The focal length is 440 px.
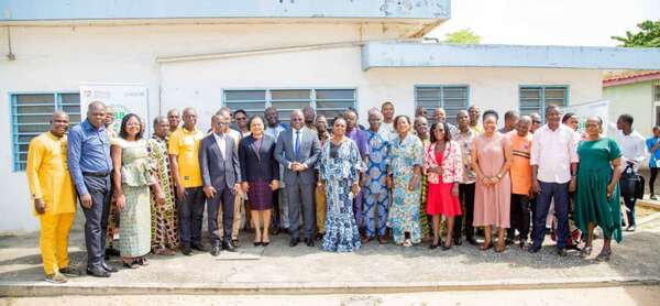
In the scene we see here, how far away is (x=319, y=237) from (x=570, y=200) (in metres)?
3.17

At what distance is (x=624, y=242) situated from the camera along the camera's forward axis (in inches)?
227

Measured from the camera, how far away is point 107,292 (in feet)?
14.5

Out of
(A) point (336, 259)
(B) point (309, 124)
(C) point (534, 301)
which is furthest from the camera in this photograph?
(B) point (309, 124)

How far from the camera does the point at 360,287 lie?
4.31 metres

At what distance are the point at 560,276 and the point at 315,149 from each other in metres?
3.03

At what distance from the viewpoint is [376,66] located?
656cm

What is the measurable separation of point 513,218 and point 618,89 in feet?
40.1

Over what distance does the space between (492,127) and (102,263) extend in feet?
15.0

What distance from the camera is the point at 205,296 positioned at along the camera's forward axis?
4.32 metres

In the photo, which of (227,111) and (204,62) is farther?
(204,62)

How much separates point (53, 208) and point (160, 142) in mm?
1290

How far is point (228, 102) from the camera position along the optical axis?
6.99m

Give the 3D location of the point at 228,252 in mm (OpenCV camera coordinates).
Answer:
(-1251, 1224, 5441)

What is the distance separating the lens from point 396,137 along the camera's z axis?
5.50 m

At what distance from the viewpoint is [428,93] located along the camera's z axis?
723cm

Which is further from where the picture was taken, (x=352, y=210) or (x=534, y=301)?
(x=352, y=210)

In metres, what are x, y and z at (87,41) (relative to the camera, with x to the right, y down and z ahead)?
(-3.78, -1.74, 6.90)

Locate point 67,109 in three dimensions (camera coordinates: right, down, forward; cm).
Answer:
(-411, -68, 694)

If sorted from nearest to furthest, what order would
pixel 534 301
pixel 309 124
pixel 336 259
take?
pixel 534 301 < pixel 336 259 < pixel 309 124

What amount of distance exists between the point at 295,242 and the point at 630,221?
486 centimetres

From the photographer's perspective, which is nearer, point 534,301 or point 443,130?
point 534,301

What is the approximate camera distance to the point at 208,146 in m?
5.23
